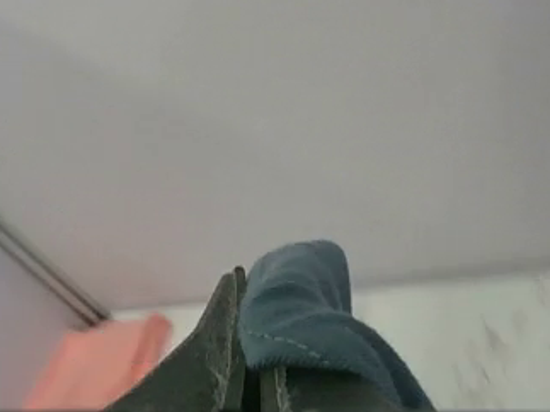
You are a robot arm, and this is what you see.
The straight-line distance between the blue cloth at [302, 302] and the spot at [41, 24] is 25.4 in.
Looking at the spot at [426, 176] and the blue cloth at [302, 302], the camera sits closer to the blue cloth at [302, 302].
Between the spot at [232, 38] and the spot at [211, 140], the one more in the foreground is the spot at [232, 38].
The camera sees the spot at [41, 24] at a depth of 26.8 in.
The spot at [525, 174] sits 25.3 in from the camera.
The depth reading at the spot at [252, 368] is 3.7 in.
